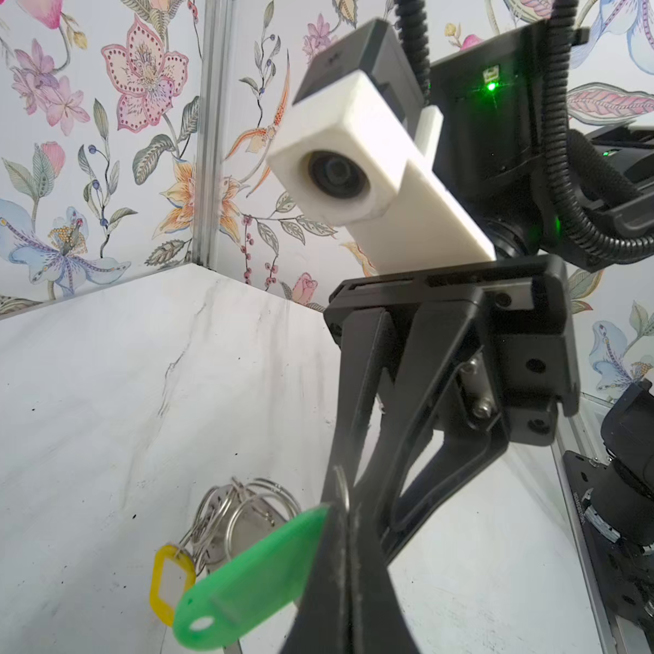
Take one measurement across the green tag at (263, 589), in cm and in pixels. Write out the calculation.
Physical size ≈ 1.9 cm
Edge pixels: (240, 554), (277, 610)
Apparent size = √((277 - 240)² + (610 - 554)²) = 67 px
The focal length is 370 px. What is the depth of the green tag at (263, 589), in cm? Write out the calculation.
Distance from the camera = focal length × physical size / apparent size = 370 × 1.9 / 67 = 10.5 cm
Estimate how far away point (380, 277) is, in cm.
16.9
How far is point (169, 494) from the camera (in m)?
0.314
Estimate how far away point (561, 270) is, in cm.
12.5
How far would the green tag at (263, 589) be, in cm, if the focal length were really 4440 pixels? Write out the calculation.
Distance from the camera = focal length × physical size / apparent size = 4440 × 1.9 / 67 = 125.9 cm
